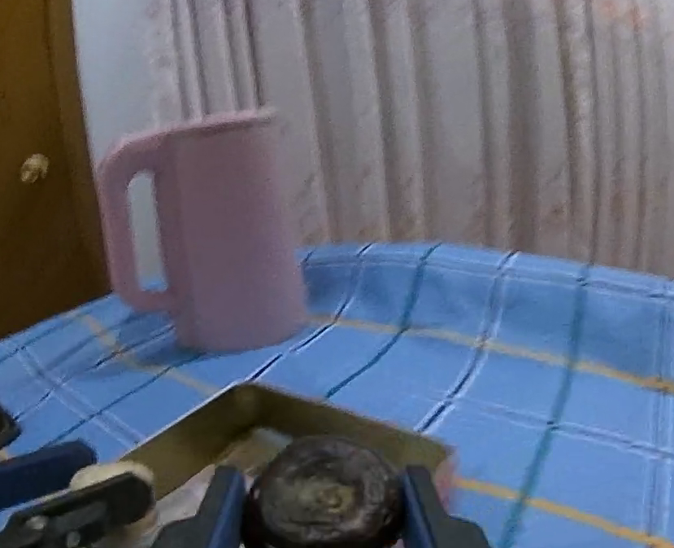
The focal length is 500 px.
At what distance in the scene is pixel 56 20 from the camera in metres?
0.881

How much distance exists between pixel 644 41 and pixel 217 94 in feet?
5.070

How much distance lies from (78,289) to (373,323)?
0.856m

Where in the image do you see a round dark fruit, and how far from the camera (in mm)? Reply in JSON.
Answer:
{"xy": [324, 510], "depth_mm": 96}

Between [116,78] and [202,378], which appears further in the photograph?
[116,78]

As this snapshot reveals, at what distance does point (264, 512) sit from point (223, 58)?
3.276 ft

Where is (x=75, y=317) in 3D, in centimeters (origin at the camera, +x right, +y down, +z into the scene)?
(-28.0, 3.9, 48.1)

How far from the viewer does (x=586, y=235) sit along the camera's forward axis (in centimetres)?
146.5

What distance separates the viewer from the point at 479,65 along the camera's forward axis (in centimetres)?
120.8

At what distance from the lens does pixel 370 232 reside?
1.171 metres

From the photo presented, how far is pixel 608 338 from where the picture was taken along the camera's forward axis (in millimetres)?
357

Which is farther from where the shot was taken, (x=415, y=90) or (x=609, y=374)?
(x=415, y=90)

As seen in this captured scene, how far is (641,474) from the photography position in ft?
0.784

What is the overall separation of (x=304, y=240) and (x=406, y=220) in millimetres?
288

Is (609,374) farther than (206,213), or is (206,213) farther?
(206,213)

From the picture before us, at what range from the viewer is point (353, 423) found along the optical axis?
0.261 m

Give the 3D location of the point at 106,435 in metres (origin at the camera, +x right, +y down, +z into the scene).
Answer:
(-0.169, 0.113, 0.323)

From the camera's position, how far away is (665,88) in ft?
5.178
